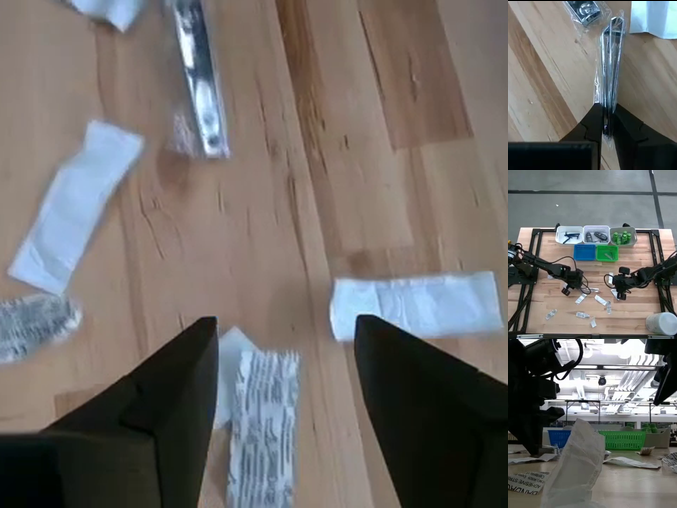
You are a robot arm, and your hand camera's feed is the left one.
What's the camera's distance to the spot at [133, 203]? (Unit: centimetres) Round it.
22 centimetres
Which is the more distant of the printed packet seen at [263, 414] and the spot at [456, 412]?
The printed packet seen at [263, 414]
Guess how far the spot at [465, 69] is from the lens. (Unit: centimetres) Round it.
24 centimetres
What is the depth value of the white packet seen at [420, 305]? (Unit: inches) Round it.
8 inches
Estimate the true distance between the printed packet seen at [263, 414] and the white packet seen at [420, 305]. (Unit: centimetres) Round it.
9 centimetres
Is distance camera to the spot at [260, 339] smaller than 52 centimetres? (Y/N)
Y
